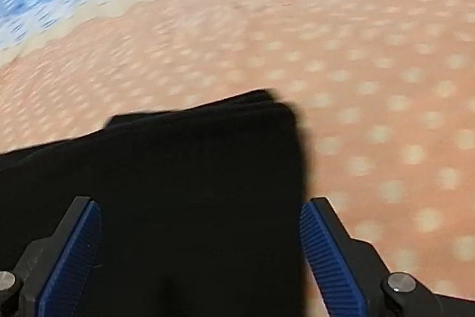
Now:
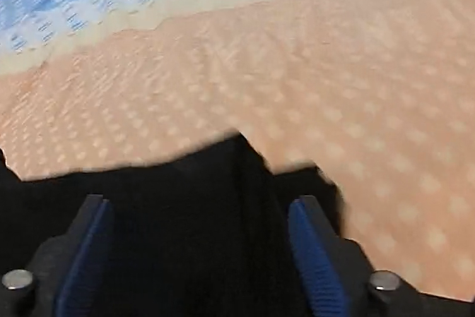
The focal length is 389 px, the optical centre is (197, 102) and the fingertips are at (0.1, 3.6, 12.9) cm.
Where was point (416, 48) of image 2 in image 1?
out of view
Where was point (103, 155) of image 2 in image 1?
[68, 123]
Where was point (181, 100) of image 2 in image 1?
[145, 66]
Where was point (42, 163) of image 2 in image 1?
[9, 140]
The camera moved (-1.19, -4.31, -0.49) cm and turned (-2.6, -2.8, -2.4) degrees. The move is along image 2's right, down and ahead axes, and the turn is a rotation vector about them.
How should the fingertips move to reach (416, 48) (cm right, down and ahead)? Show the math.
In image 1: out of view, so can't triangulate
Depth ≈ 24.5 cm
Right of the camera ≈ 15.7 cm
Down from the camera ≈ -3.8 cm
Offset = (right, down, depth) - fingertips = (15.7, -3.8, 24.5) - (0.1, 3.6, 12.9) = (15.6, -7.4, 11.6) cm
Is that point where the fingertips would close? no
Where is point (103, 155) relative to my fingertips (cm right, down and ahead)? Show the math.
In image 1: (68, 123)
Lens distortion: small
Corrected for the turn = (68, 123) rotated by (2.6, 2.8, 2.4) degrees = (89, 100)
Shift in y = 100 - 155 = -55 px
Pixels from centre = 100 - 102 = -2 px
Depth = (focal length · move down - pixels from centre · move ahead) / shift = (389 · (-4.31) - (-2) · (-0.49)) / (-55) = (-1676.59 - 0.98) / (-55) = -1677.57 / (-55) = 30.5 cm
Right of the camera ≈ -7.6 cm
Down from the camera ≈ 4.3 cm
Offset = (right, down, depth) - fingertips = (-7.6, 4.3, 30.5) - (0.1, 3.6, 12.9) = (-7.7, 0.7, 17.6) cm
Is that point where the fingertips would close? no
